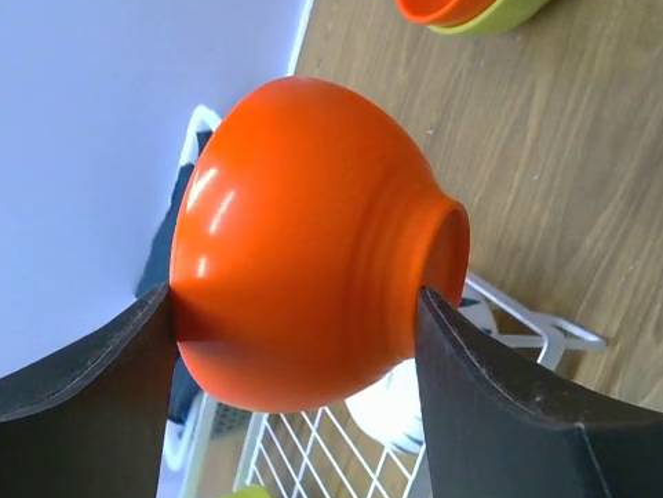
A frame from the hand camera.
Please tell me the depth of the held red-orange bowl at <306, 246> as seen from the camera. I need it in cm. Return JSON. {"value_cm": 13.3}
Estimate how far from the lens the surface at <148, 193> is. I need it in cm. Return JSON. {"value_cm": 68.4}
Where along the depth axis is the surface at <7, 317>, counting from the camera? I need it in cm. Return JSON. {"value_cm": 67.5}
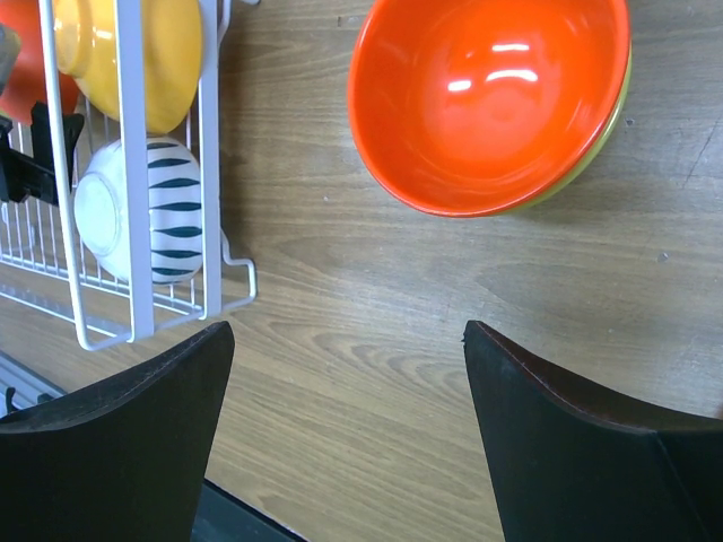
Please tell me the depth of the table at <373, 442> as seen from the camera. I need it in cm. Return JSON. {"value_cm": 32.4}
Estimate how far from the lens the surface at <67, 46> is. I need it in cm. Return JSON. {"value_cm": 25.5}
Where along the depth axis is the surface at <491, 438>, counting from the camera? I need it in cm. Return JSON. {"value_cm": 11.7}
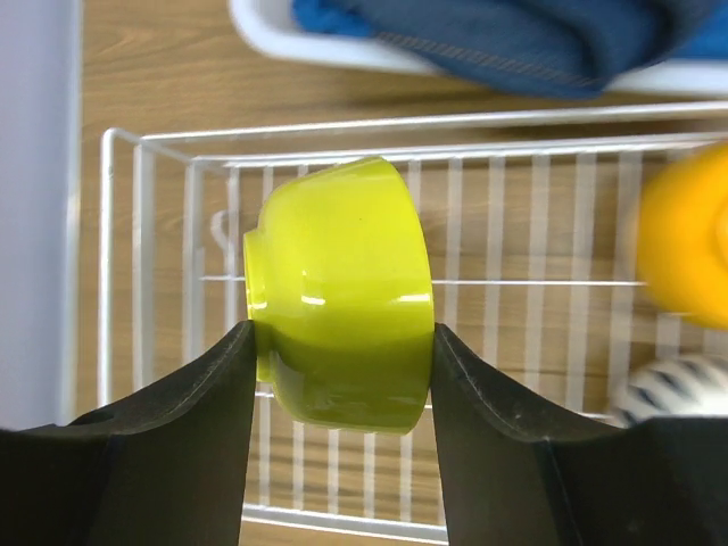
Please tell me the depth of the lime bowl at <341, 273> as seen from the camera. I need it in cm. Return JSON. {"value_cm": 13.4}
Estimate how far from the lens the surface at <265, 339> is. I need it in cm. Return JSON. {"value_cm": 14.3}
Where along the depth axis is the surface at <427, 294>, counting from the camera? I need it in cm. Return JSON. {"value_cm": 13.2}
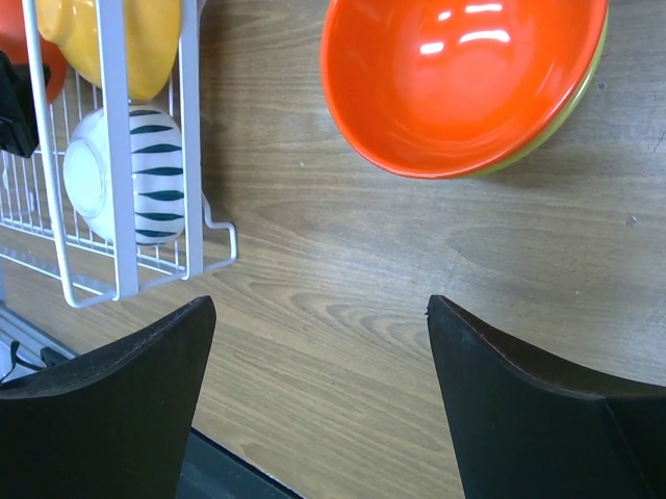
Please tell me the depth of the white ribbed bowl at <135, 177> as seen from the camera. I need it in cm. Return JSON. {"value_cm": 26.9}
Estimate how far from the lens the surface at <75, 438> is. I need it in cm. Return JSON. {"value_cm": 7.1}
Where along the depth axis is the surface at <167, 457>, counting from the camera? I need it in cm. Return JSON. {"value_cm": 10.7}
